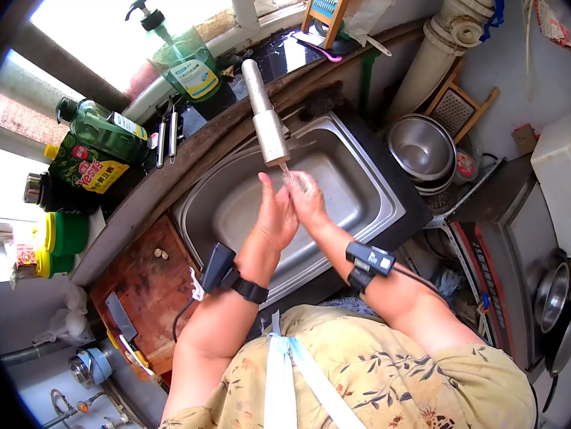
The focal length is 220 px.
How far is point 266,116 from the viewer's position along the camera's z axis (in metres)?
0.24

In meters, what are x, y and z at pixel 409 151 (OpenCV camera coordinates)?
(0.451, -0.231, 0.688)

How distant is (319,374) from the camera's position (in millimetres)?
188

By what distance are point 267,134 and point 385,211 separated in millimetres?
420

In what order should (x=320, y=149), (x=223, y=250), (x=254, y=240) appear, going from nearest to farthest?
(x=223, y=250) → (x=254, y=240) → (x=320, y=149)

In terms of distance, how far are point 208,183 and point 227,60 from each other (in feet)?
1.36

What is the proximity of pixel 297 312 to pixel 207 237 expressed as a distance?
0.48 meters

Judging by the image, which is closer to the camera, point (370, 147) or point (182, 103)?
point (182, 103)

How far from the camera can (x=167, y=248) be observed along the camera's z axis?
1.832ft

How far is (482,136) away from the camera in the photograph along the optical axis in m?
0.53

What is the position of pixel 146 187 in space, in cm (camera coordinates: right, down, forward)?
(-35.4, -6.7, 47.2)

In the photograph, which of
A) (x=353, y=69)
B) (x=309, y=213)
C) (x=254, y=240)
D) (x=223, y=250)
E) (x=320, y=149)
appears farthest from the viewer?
(x=320, y=149)

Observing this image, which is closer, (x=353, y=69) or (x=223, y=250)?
(x=223, y=250)

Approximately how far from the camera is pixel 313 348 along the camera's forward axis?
228mm

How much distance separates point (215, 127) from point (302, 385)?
50.8cm

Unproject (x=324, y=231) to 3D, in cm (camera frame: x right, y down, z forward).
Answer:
(6.6, 2.8, 36.4)

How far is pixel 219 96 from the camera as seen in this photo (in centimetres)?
40.3

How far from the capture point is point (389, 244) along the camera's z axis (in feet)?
1.75

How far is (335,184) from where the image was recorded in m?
0.72

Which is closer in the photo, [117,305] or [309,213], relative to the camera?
[309,213]

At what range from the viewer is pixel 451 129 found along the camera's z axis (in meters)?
0.60

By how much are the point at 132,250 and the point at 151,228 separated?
0.10m

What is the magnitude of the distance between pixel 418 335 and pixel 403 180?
0.43 meters
